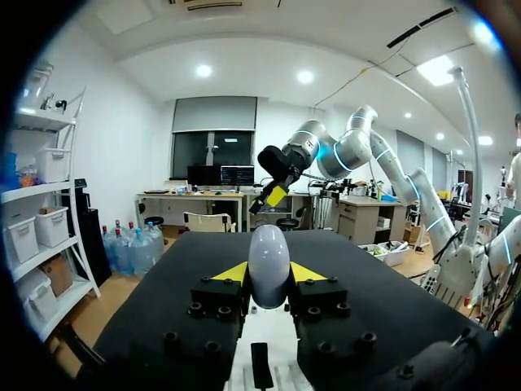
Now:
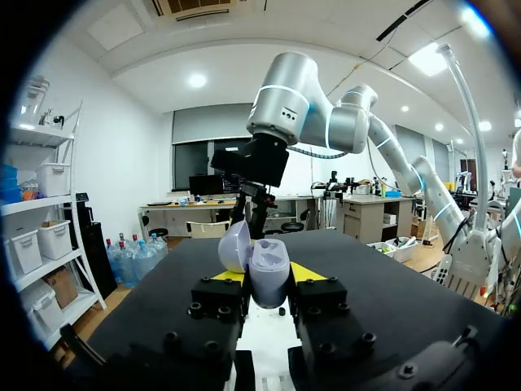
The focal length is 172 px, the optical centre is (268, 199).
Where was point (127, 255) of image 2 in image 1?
[123, 243]
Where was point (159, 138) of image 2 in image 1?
[160, 125]
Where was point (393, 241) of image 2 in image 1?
[385, 244]
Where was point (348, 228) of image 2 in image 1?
[342, 228]
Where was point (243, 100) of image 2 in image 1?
[248, 93]
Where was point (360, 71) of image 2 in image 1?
[367, 75]
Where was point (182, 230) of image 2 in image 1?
[178, 219]
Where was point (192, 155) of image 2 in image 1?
[191, 144]
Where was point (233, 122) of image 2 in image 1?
[234, 114]
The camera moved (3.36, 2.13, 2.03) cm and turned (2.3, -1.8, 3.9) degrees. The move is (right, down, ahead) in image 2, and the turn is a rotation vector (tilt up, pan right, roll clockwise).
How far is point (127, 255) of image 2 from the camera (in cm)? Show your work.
Same point in image 1: (123, 243)
Lens distortion: too large to triangulate
Estimated depth ≈ 117.7 cm
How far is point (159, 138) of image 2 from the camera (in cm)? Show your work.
Same point in image 1: (160, 125)
Lens distortion: too large to triangulate
Estimated depth ≈ 265.8 cm
